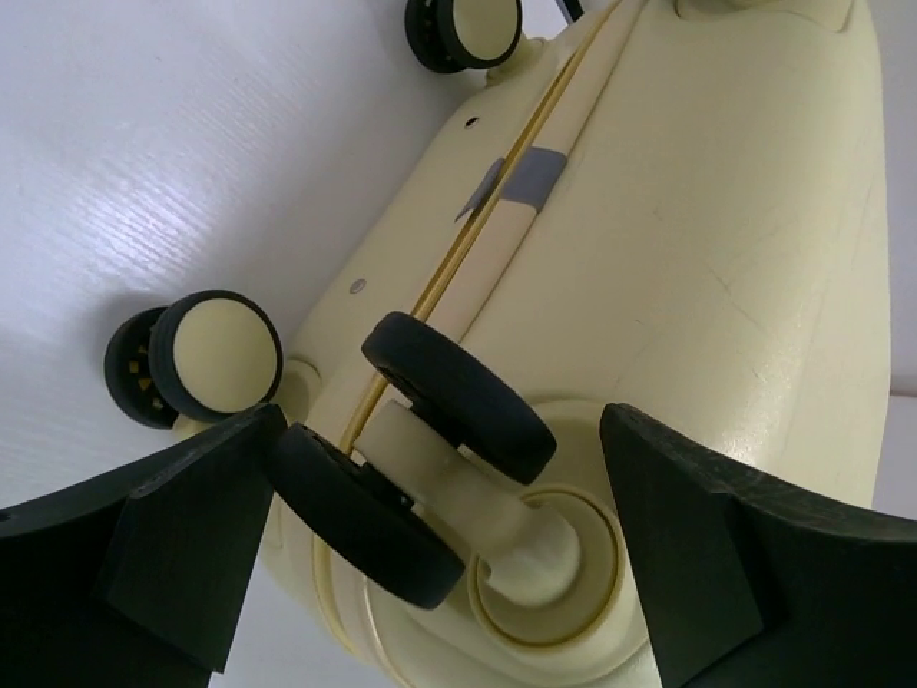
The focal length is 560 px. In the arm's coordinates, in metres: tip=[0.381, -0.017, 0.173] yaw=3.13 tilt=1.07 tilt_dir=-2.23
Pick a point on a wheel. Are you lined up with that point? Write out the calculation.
Wheel: pixel (456, 394)
Going straight down, the gripper lands at: (440, 413)
Offset right in the image: about -0.017 m, after correcting for the viewing angle (in raw pixels, the point is right of the landing spot)
Offset up in the image: about 0.011 m
Image right, in the arm's axes = (cos(yaw), sin(yaw)) = (cos(3.13), sin(3.13)) = (-1.000, 0.012)
Image up, in the arm's axes = (-sin(yaw), cos(yaw)) = (-0.012, -1.000)
Move = offset right * image right + offset up * image up = -0.017 * (-1.000, 0.012) + 0.011 * (-0.012, -1.000) = (0.017, -0.011) m
New position = tip + move = (0.381, -0.017) + (0.017, -0.011) = (0.398, -0.028) m
Distance to move = sqrt(0.017^2 + (-0.011)^2) = 0.02025 m
Lined up (within 0.02 m)? 0.02025 >= 0.02, so no
